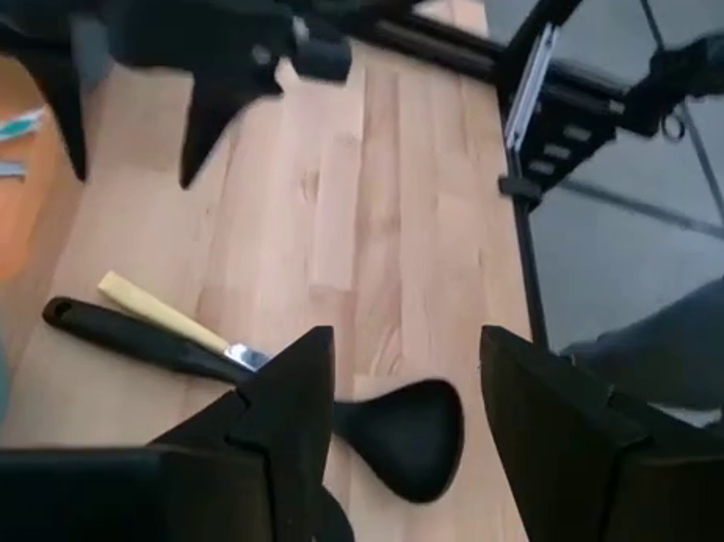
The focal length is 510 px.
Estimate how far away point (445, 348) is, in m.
0.492
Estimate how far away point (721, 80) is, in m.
0.664
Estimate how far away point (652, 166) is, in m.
2.358
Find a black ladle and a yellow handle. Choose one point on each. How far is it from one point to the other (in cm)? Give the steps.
Black ladle: at (401, 426), depth ~ 40.7 cm
Yellow handle: at (141, 304), depth ~ 40.5 cm
Difference in the image plane ~ 23.0 cm
Depth difference = 40.7 - 40.5 = 0.2 cm
Distance = sqrt(difference in the image plane**2 + depth difference**2) = sqrt(23.0**2 + 0.2**2) = 23.0 cm
